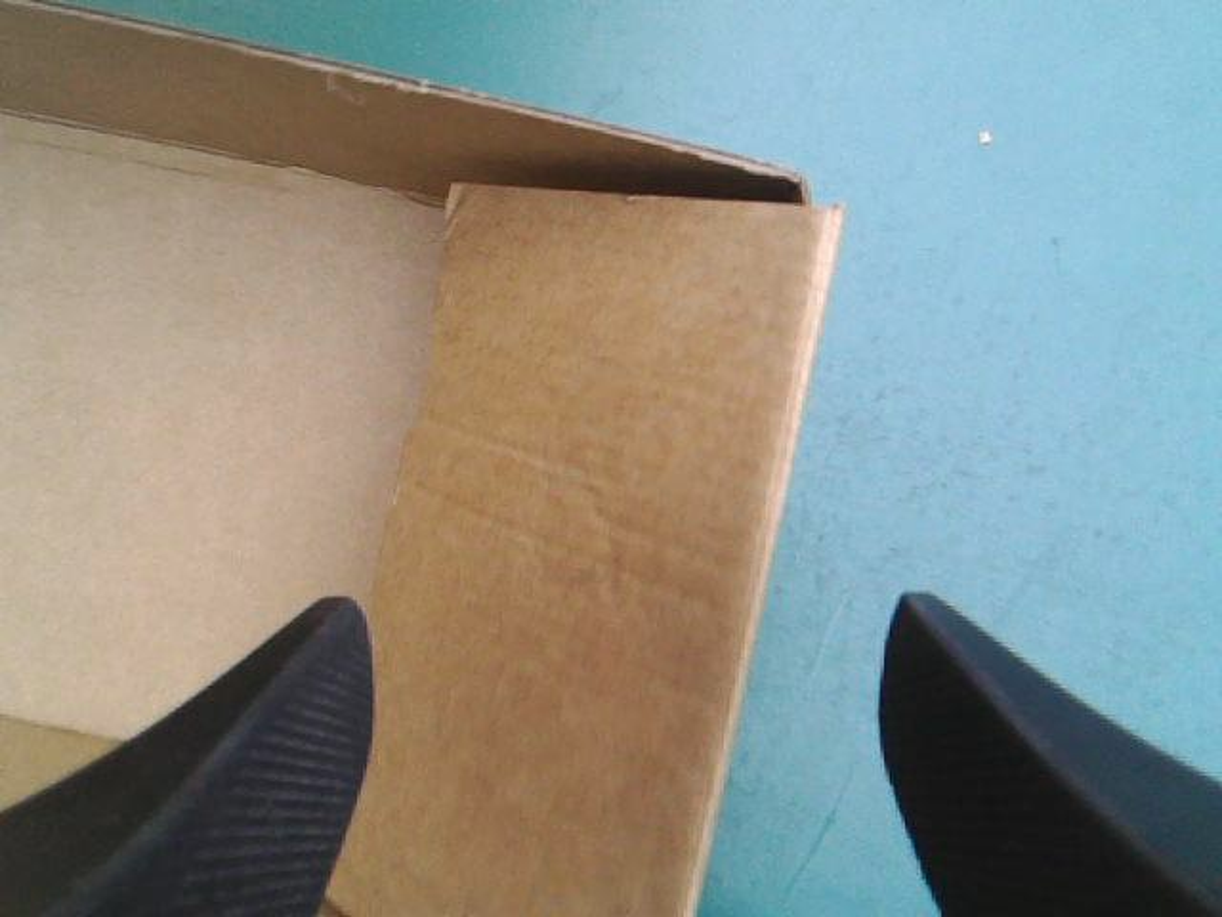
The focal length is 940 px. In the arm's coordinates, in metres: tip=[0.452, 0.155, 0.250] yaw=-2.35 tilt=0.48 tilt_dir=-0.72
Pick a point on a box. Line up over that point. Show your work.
Box: pixel (346, 405)
Spot straight below the gripper: (626, 586)
Offset right in the picture ≈ -0.085 m
Offset up in the picture ≈ 0.051 m
Picture right, in the arm's axes = (cos(yaw), sin(yaw)) = (cos(-2.35), sin(-2.35)) = (-0.703, -0.711)
Picture up, in the arm's axes = (-sin(yaw), cos(yaw)) = (0.711, -0.703)
Move = offset right · picture right + offset up · picture up = -0.085 · (-0.703, -0.711) + 0.051 · (0.711, -0.703) = (0.096, 0.025) m
New position = tip + move = (0.452, 0.155) + (0.096, 0.025) = (0.548, 0.180) m
Length of the move = √(0.096² + 0.025²) = 0.099 m
Lined up to begin with (within 0.02 m)? 0.099 ≥ 0.02, so no
